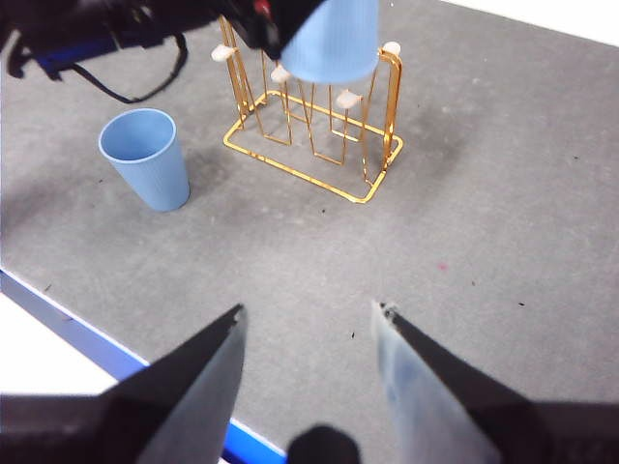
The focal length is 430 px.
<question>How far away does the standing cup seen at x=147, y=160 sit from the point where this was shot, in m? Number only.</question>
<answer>0.46</answer>
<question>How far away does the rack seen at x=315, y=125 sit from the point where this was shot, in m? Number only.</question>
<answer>0.62</answer>
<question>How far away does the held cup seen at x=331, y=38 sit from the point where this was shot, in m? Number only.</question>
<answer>0.30</answer>
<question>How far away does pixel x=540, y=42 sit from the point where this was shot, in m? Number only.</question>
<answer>0.72</answer>
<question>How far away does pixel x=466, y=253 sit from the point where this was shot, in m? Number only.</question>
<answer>0.50</answer>
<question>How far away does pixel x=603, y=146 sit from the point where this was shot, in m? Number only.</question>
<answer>0.59</answer>
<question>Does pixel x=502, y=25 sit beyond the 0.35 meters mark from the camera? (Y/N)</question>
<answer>Y</answer>
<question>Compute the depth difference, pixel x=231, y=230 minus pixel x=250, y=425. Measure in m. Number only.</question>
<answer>0.12</answer>
